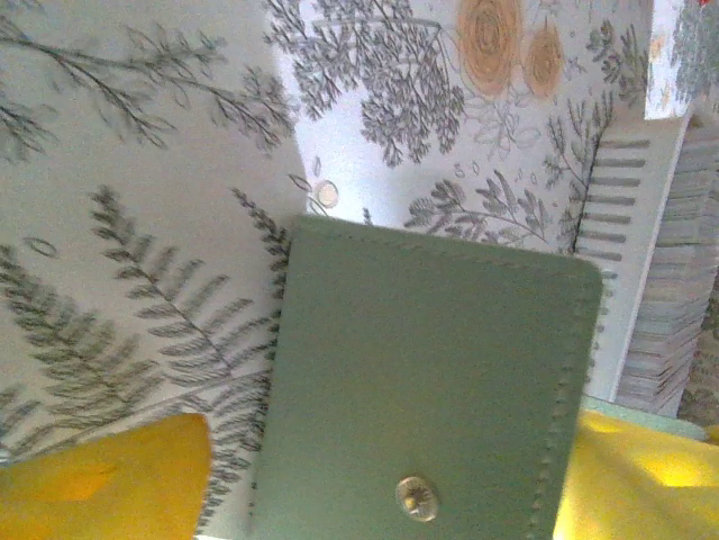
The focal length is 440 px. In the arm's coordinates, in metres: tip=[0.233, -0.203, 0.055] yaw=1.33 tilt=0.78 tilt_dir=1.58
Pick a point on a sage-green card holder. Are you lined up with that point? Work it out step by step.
Sage-green card holder: pixel (433, 354)
Where the gripper would land if it went straight down: (316, 396)
Gap right in the image ~ 0.011 m
Gap up in the image ~ 0.016 m
Image right, in the arm's axes = (cos(yaw), sin(yaw)) = (cos(1.33), sin(1.33)) = (0.238, 0.971)
Image up, in the arm's axes = (-sin(yaw), cos(yaw)) = (-0.971, 0.238)
Move = gap right * image right + gap up * image up = 0.011 * (0.238, 0.971) + 0.016 * (-0.971, 0.238) = (-0.013, 0.014) m
New position = tip + move = (0.233, -0.203) + (-0.013, 0.014) = (0.220, -0.189) m
Length of the move = sqrt((-0.013)**2 + 0.014**2) = 0.019 m
Lined up (within 0.02 m)? 0.019 < 0.02, so yes
